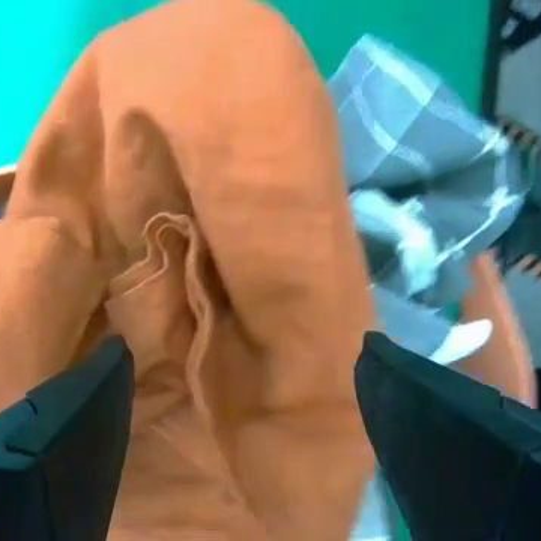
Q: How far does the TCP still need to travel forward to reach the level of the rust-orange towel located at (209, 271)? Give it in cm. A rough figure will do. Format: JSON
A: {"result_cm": 4}
